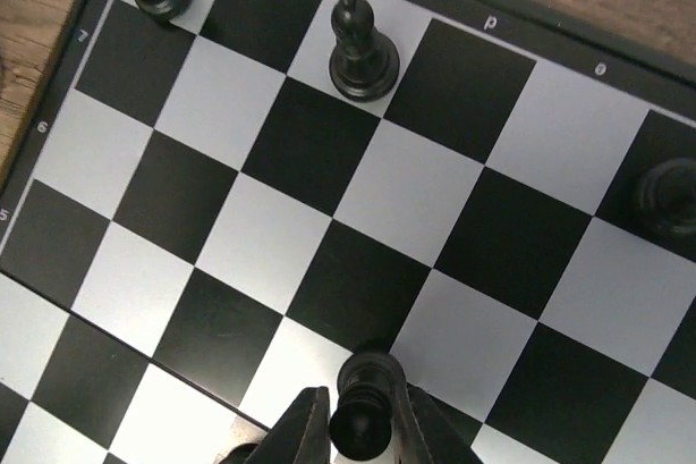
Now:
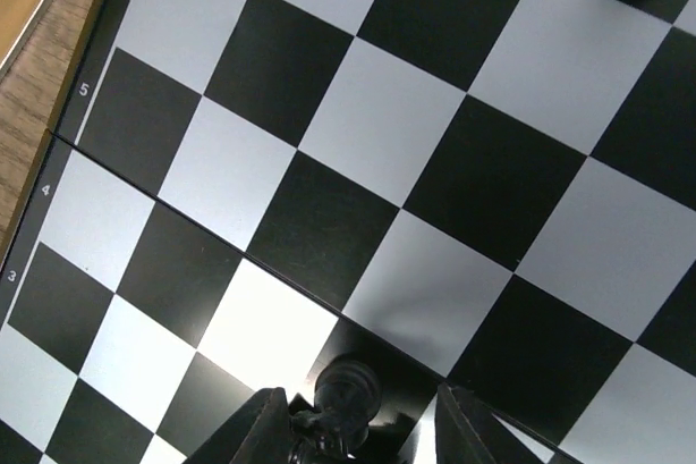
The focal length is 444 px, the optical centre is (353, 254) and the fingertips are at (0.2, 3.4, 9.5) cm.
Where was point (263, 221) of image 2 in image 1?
[167, 330]
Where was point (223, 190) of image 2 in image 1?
[131, 302]
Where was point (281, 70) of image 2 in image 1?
[179, 199]
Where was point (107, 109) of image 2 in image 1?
[24, 232]
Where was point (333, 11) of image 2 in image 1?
[221, 151]
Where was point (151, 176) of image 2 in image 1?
[65, 291]
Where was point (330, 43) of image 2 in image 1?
[219, 177]
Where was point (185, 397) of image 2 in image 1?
out of view
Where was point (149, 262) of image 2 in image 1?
[62, 370]
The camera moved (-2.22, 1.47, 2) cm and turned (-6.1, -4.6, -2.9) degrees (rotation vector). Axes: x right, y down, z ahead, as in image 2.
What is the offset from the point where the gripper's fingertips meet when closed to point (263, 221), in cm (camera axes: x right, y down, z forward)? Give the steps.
Same point in image 1: (167, 330)
Lens distortion: small
Without the rotation = (167, 330) rotated by (6.1, 4.6, 2.9) degrees = (207, 272)
Disparity in x = 207 - 263 = -56 px
Pixels from centre = 207 - 353 = -146 px
Depth = (focal length * move right - pixels from centre * move ahead) / disparity = (444 * (-2.22) - (-146) * 2) / (-56) = (-985.68 - (-292)) / (-56) = -693.68 / (-56) = 12.4 cm
Right of the camera = (x - centre x) * depth / focal length = (263 - 353) * 12.4 / 444 = -2.5 cm
Down from the camera = (y - centre y) * depth / focal length = (221 - 254) * 12.4 / 444 = -0.9 cm
From the fingertips = (right, down, depth) - fingertips = (-2.5, -0.9, 12.4) - (0.2, 3.4, 9.5) = (-2.7, -4.3, 2.9) cm
Between the fingers? no
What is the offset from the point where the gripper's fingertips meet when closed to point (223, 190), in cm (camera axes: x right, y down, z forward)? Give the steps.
Same point in image 1: (131, 302)
Lens distortion: small
Without the rotation = (131, 302) rotated by (6.1, 4.6, 2.9) degrees = (174, 244)
Disparity in y = 244 - 190 = 54 px
Pixels from centre = 244 - 254 = -10 px
Depth = (focal length * move down - pixels from centre * move ahead) / disparity = (444 * 1.47 - (-10) * 2) / 54 = (652.68 - (-20)) / 54 = 672.68 / 54 = 12.5 cm
Right of the camera = (x - centre x) * depth / focal length = (223 - 353) * 12.5 / 444 = -3.7 cm
Down from the camera = (y - centre y) * depth / focal length = (190 - 254) * 12.5 / 444 = -1.8 cm
From the fingertips = (right, down, depth) - fingertips = (-3.7, -1.8, 12.5) - (0.2, 3.4, 9.5) = (-3.9, -5.2, 3.0) cm
Between the fingers? no
